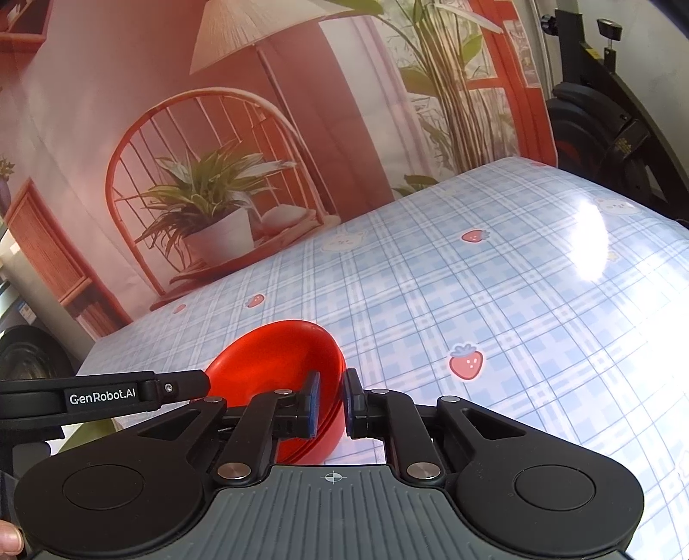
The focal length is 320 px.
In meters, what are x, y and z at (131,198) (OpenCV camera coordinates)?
(-0.384, -0.199, 0.519)

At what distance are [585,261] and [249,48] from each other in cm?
54.5

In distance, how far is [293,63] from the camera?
41.8 cm

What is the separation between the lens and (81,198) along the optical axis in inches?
19.54

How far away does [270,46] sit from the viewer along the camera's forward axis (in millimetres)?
395

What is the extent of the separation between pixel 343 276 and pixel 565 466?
1.047 feet

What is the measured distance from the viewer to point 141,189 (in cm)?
51.1

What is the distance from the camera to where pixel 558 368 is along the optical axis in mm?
169

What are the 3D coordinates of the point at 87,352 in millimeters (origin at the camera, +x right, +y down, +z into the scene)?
(-1169, 250, 1218)

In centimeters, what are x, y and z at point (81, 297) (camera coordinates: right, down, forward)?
(-61.5, -0.8, 62.5)

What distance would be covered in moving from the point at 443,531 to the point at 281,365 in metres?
0.18

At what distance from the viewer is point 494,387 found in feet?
0.60

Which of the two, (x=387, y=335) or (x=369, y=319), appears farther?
(x=369, y=319)

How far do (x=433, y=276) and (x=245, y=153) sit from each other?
399 millimetres

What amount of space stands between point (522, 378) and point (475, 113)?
51.8 centimetres

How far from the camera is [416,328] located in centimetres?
25.4

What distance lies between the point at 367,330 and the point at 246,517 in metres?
0.24

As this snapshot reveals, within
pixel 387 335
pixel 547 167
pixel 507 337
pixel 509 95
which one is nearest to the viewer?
pixel 507 337

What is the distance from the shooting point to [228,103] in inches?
17.63

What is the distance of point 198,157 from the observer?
496 millimetres

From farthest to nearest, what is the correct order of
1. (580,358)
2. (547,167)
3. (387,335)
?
(547,167) > (387,335) > (580,358)

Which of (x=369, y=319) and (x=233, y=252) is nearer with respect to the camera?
(x=369, y=319)

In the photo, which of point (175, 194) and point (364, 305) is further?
point (175, 194)
